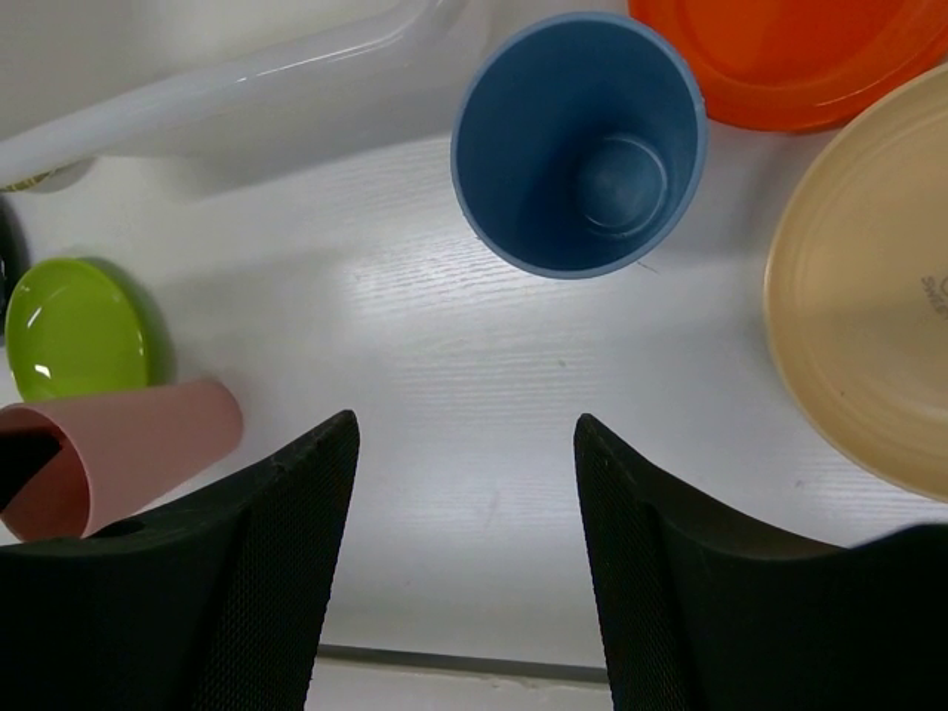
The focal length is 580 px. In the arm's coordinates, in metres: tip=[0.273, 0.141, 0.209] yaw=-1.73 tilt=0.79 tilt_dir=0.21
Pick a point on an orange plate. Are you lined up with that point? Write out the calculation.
Orange plate: pixel (778, 65)
Going straight down, the gripper lands at: (599, 336)
Gap right in the image ~ 0.084 m
Gap up in the image ~ 0.135 m
Image right, in the arm's axes = (cos(yaw), sin(yaw)) = (cos(-1.73), sin(-1.73)) = (-0.159, -0.987)
Image up, in the arm's axes = (-sin(yaw), cos(yaw)) = (0.987, -0.159)
Move = gap right * image right + gap up * image up = 0.084 * (-0.159, -0.987) + 0.135 * (0.987, -0.159) = (0.120, -0.104) m
Target = tip + move = (0.273, 0.141) + (0.120, -0.104) = (0.393, 0.037) m
Length of the move = sqrt(0.120**2 + (-0.104)**2) = 0.159 m
Lined up (within 0.02 m)? 0.159 >= 0.02, so no
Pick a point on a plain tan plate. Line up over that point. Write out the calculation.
Plain tan plate: pixel (856, 267)
Going straight down, the gripper lands at: (599, 336)
Gap right in the image ~ 0.124 m
Gap up in the image ~ 0.040 m
Image right, in the arm's axes = (cos(yaw), sin(yaw)) = (cos(-1.73), sin(-1.73)) = (-0.159, -0.987)
Image up, in the arm's axes = (-sin(yaw), cos(yaw)) = (0.987, -0.159)
Move = gap right * image right + gap up * image up = 0.124 * (-0.159, -0.987) + 0.040 * (0.987, -0.159) = (0.020, -0.129) m
Target = tip + move = (0.273, 0.141) + (0.020, -0.129) = (0.293, 0.012) m
Length of the move = sqrt(0.020**2 + (-0.129)**2) = 0.131 m
Lined up already (within 0.02 m)? 0.131 >= 0.02, so no
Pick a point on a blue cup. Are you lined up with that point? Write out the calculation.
Blue cup: pixel (581, 144)
Going straight down, the gripper lands at: (599, 336)
Gap right in the image ~ -0.010 m
Gap up in the image ~ 0.104 m
Image right, in the arm's axes = (cos(yaw), sin(yaw)) = (cos(-1.73), sin(-1.73)) = (-0.159, -0.987)
Image up, in the arm's axes = (-sin(yaw), cos(yaw)) = (0.987, -0.159)
Move = gap right * image right + gap up * image up = -0.010 * (-0.159, -0.987) + 0.104 * (0.987, -0.159) = (0.104, -0.007) m
Target = tip + move = (0.273, 0.141) + (0.104, -0.007) = (0.377, 0.134) m
Length of the move = sqrt(0.104**2 + (-0.007)**2) = 0.104 m
Lined up (within 0.02 m)? 0.104 >= 0.02, so no
